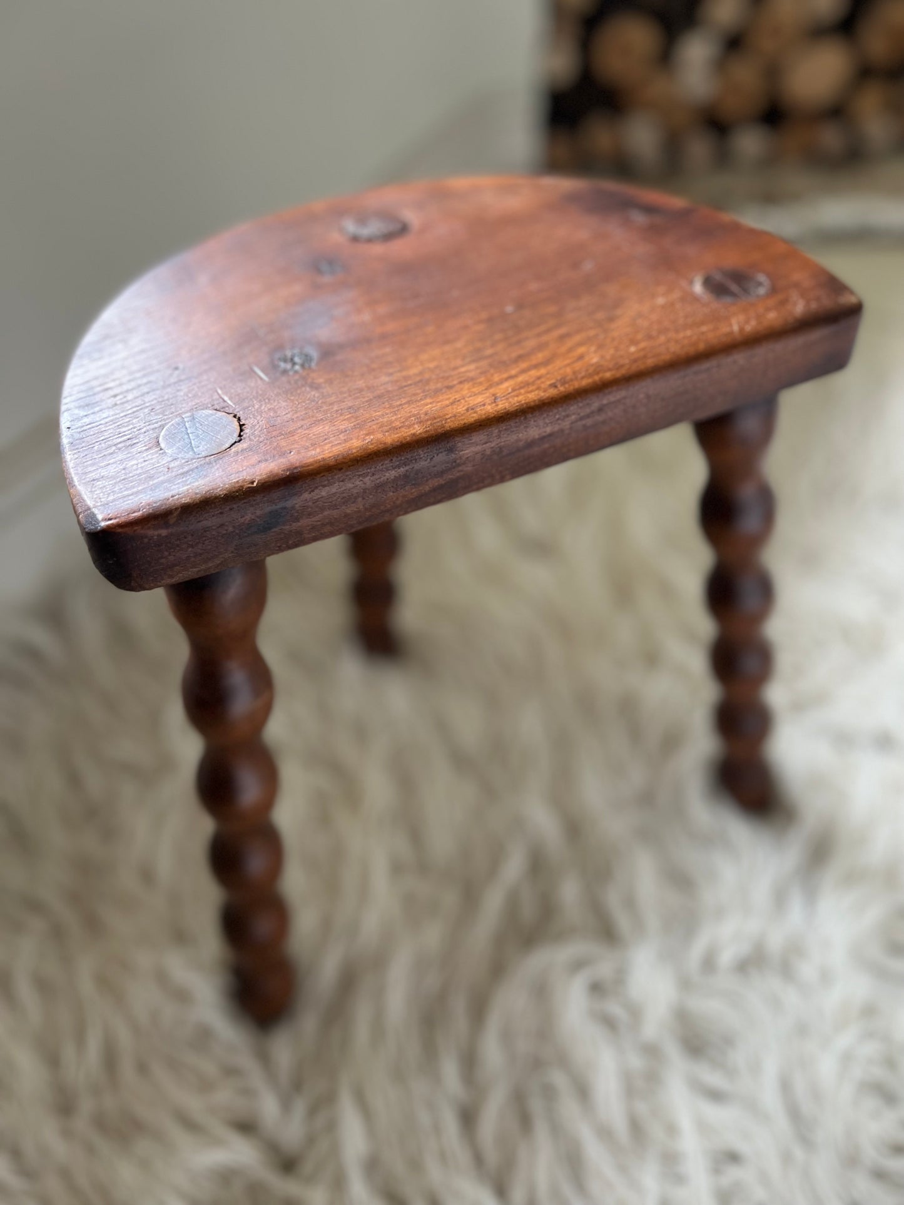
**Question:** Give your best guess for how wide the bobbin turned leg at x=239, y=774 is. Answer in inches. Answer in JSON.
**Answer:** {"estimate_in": 1.2}

